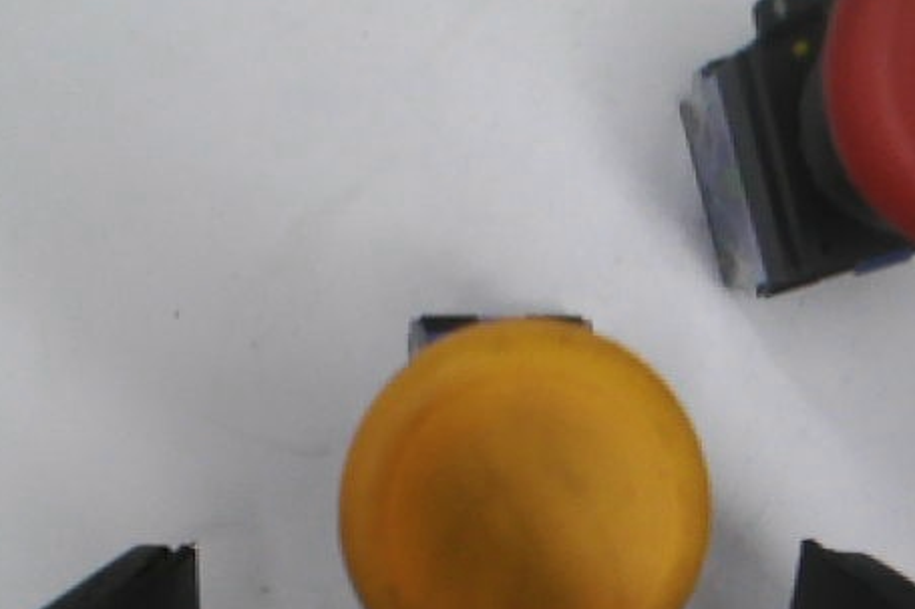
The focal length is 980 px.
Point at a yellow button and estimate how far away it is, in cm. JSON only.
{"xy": [525, 491], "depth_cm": 9.9}
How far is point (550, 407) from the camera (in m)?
0.099
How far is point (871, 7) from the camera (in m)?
0.098
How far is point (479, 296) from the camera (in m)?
0.173
